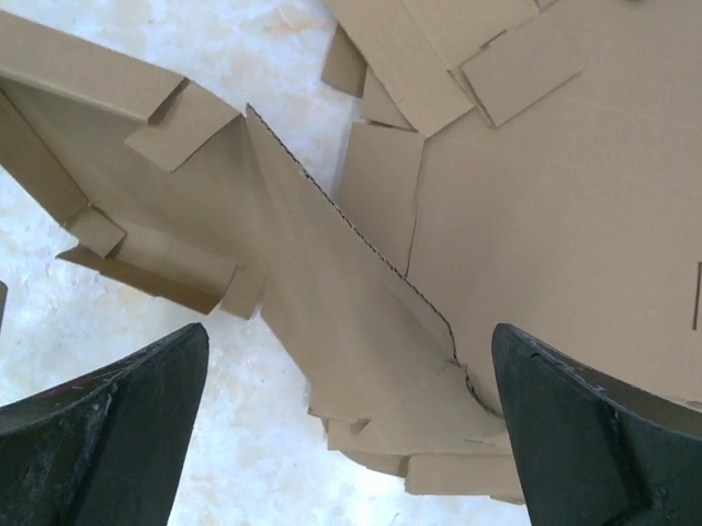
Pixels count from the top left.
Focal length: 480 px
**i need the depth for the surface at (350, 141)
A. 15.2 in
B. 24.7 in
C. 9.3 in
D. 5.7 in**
A.

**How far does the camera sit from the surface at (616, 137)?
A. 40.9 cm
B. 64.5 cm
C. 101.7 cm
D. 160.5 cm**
A.

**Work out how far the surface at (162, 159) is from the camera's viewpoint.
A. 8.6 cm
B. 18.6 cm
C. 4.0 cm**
B.

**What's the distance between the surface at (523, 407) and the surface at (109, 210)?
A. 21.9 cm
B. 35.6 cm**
B.

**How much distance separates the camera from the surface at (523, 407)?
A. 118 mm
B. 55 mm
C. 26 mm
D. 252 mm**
A.

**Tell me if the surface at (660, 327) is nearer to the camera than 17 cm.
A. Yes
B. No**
B.

